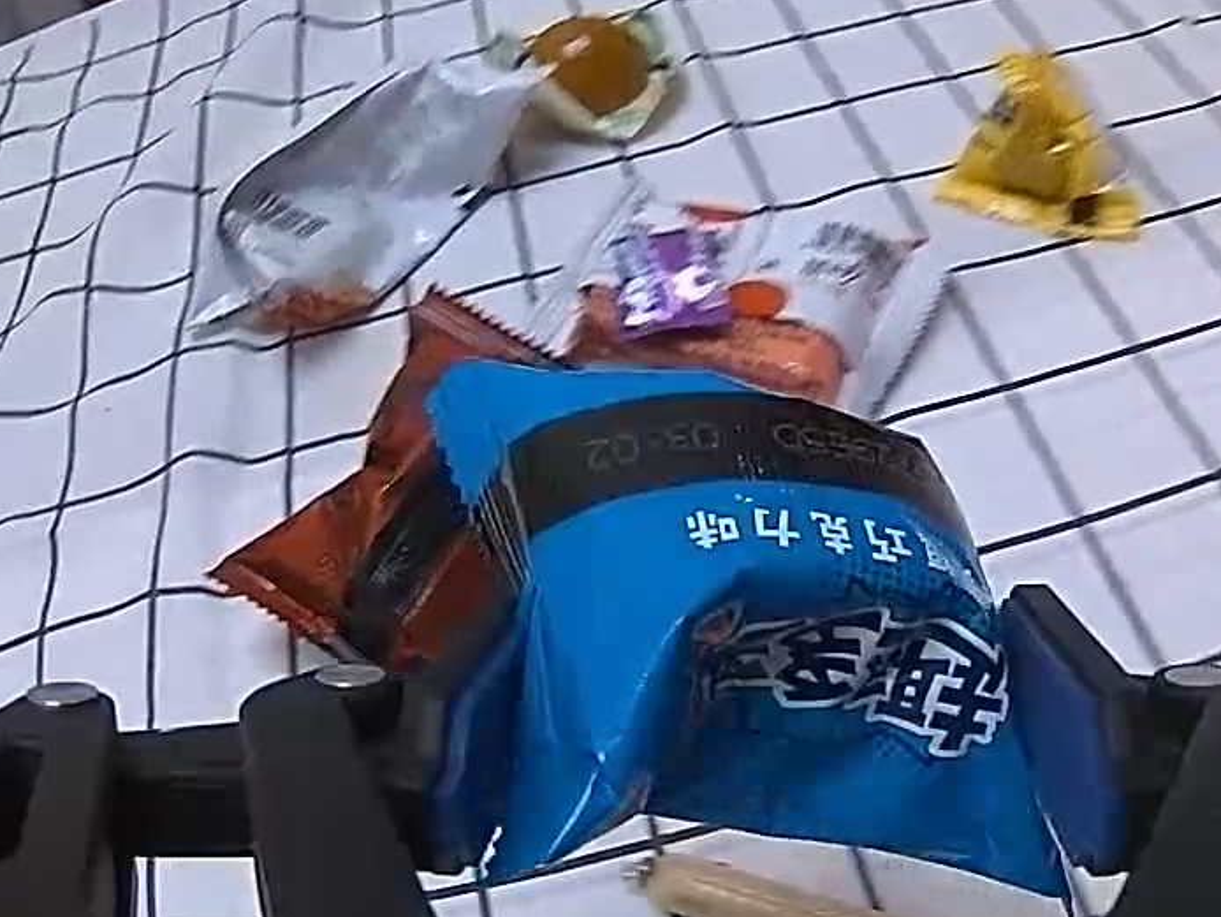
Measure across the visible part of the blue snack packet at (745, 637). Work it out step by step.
Physical span ≈ 4.9 cm
Endpoints: (739, 828), (754, 393)
Span in pixels = √((754 - 739)² + (828 - 393)²) = 435 px
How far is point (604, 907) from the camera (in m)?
0.245
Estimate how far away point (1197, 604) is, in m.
0.284
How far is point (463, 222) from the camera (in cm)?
41.6
